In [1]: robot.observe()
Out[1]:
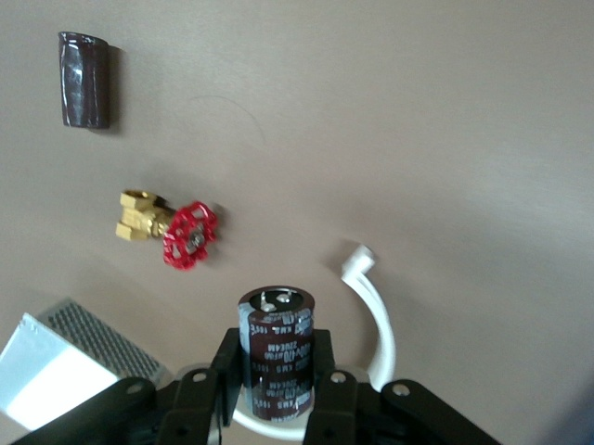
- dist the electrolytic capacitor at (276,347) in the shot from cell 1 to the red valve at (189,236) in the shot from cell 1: 5.5 in.
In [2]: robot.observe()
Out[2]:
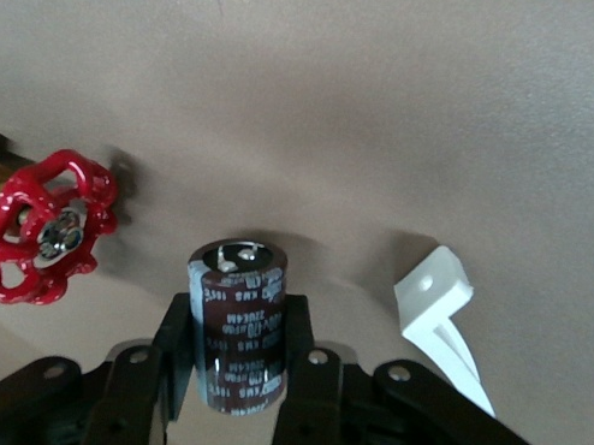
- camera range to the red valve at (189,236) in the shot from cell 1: 9.8 in.
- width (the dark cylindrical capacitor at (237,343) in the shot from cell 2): 1.1 in.
